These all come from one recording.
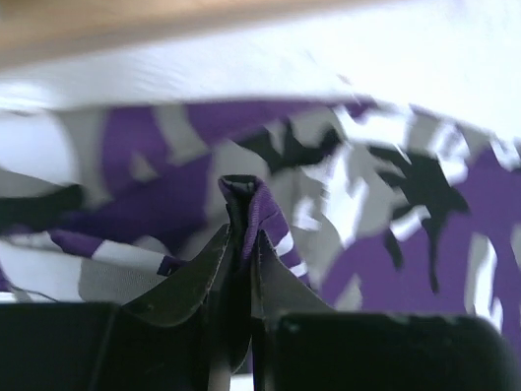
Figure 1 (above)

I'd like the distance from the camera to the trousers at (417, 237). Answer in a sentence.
In this image, the depth of the trousers at (417, 237) is roughly 32.6 cm.
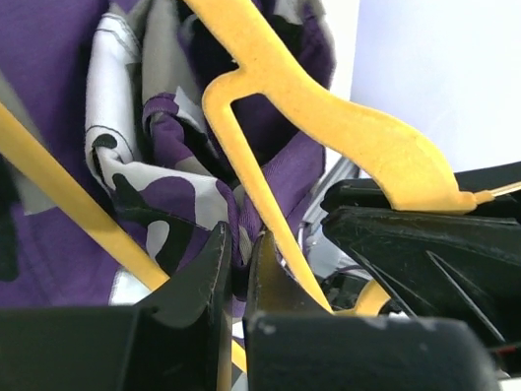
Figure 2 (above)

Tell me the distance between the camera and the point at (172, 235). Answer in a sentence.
Along the camera's viewing axis, the point at (172, 235) is 14.6 cm out.
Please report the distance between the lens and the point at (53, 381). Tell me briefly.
The depth at the point at (53, 381) is 3.0 cm.
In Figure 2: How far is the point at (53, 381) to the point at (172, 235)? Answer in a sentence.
A string stretched from the point at (53, 381) to the point at (172, 235) would measure 11.8 cm.
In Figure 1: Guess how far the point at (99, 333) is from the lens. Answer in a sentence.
Along the camera's viewing axis, the point at (99, 333) is 3.3 cm out.
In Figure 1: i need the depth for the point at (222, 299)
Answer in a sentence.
The camera sees the point at (222, 299) at a depth of 9.5 cm.
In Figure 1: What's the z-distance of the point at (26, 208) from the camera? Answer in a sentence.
The point at (26, 208) has a depth from the camera of 22.2 cm.
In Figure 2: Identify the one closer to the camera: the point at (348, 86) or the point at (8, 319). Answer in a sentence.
In the depth comparison of the point at (348, 86) and the point at (8, 319), the closer one is the point at (8, 319).
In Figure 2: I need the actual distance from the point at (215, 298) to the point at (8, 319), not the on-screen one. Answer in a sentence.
The real-world distance between the point at (215, 298) and the point at (8, 319) is approximately 5.3 cm.
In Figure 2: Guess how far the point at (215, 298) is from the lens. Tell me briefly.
The point at (215, 298) is at a depth of 8.3 cm.
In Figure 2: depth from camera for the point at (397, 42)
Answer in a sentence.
The estimated depth of the point at (397, 42) from the camera is 56.3 cm.
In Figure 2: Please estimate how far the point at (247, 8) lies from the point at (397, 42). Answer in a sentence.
A string stretched from the point at (247, 8) to the point at (397, 42) would measure 54.7 cm.
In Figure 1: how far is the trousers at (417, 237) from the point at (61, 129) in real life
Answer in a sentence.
distance from the point at (61, 129) to the trousers at (417, 237) is roughly 27.9 cm
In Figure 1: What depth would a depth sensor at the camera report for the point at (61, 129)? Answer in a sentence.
The distance from the camera to the point at (61, 129) is 22.7 cm.
